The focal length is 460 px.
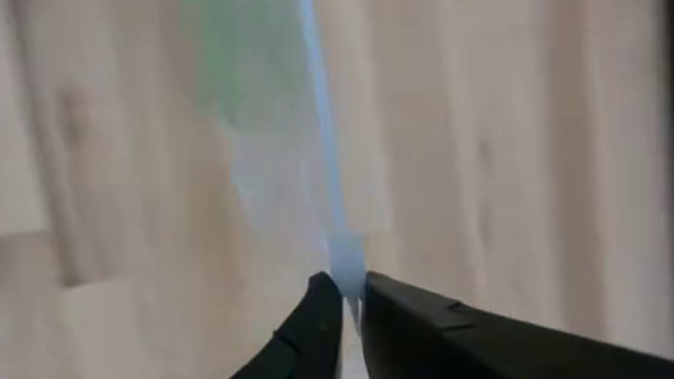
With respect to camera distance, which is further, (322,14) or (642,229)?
(642,229)

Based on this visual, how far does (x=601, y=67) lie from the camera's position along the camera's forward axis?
0.284 metres

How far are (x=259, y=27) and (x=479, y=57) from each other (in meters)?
0.122

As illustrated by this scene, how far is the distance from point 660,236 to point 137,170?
0.313 metres

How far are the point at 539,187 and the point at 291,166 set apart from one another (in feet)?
0.481

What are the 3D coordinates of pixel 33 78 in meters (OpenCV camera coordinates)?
(-0.144, -0.053, 0.208)

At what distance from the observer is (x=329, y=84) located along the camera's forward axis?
0.243 metres

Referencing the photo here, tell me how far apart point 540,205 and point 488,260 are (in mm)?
45

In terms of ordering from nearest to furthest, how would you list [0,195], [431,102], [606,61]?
[0,195]
[431,102]
[606,61]

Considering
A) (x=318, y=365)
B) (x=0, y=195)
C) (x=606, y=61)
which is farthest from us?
(x=606, y=61)

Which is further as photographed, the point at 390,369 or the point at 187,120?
the point at 187,120

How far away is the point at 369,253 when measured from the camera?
253mm

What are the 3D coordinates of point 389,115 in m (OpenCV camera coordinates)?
(0.027, -0.040, 0.252)

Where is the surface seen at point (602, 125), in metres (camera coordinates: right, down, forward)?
(0.157, -0.038, 0.286)

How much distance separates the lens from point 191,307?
0.230 meters

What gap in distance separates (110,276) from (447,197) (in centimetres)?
18.4

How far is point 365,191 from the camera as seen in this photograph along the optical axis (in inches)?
9.88

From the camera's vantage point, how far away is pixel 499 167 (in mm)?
270

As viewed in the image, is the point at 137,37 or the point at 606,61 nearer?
the point at 137,37

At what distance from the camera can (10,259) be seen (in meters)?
0.208

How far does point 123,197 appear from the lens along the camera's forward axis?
0.220 m

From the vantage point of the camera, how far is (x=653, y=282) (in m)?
0.300

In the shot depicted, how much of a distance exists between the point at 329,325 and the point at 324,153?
6.85 inches
